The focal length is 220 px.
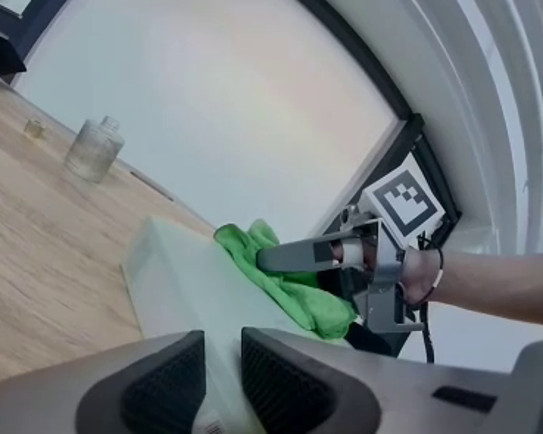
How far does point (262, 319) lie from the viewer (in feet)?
0.508

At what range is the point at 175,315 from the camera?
4.88 inches

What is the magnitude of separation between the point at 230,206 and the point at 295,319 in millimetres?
784

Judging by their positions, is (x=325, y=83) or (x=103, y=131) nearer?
(x=103, y=131)

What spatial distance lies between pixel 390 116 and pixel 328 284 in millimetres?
1188

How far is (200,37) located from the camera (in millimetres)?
700

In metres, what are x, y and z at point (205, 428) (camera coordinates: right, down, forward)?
(-0.028, 0.108, 0.083)

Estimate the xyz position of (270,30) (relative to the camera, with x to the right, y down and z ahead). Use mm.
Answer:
(30, -770, 778)

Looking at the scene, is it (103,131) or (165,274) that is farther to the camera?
(103,131)

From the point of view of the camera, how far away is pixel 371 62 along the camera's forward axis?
3.001 feet

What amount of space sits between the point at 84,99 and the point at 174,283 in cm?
94.7

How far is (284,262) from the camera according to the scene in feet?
0.736

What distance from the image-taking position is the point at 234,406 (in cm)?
9.0

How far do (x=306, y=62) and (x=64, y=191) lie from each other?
40.06 inches

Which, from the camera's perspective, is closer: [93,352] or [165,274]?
[93,352]

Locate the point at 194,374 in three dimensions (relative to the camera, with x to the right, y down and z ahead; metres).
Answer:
(-0.033, 0.076, 0.088)

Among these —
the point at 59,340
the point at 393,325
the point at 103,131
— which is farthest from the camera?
the point at 103,131

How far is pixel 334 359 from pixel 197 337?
6.3cm

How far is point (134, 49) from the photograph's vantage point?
62.6 centimetres

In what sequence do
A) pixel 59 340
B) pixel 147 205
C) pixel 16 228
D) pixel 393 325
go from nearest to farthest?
pixel 59 340
pixel 16 228
pixel 393 325
pixel 147 205

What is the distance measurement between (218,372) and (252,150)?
881 mm

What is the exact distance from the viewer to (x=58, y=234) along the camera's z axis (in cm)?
13.0

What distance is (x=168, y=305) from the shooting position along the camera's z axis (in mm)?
129
